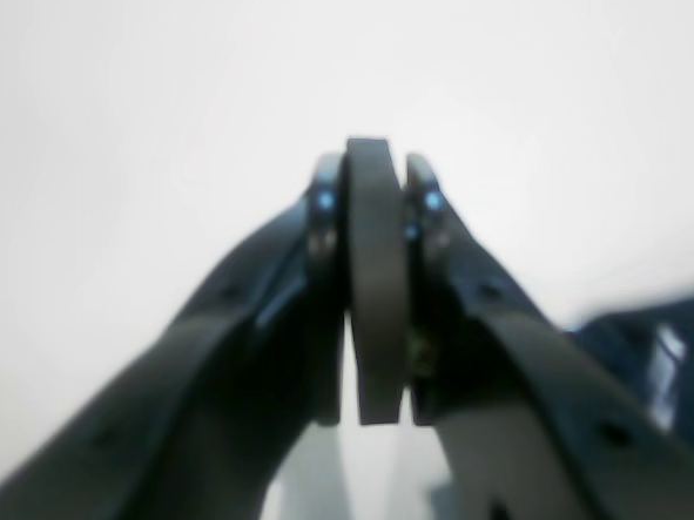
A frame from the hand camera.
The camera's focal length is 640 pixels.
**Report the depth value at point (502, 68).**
It's about 17 cm away.

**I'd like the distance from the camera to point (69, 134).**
Its depth is about 17 cm.

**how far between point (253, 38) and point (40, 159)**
Straight line: 6 cm.

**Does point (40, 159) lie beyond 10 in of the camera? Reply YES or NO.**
NO.

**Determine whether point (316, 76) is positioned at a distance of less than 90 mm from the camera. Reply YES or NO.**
NO.

